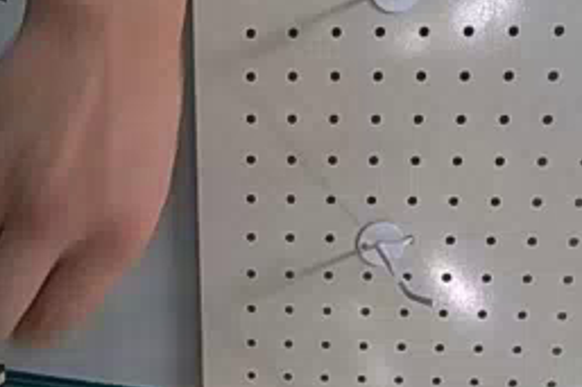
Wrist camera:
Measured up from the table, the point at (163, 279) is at zero millimetres.
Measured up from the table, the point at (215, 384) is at thirty-one millimetres.
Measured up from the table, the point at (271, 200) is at twenty-eight millimetres.
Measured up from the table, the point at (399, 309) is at thirty-one millimetres.
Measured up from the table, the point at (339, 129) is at twenty-seven millimetres.
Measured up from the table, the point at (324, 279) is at thirty millimetres.
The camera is three hundred seventy-six millimetres above the table.
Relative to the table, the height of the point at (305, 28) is twenty-six millimetres.
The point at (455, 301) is thirty-one millimetres above the table.
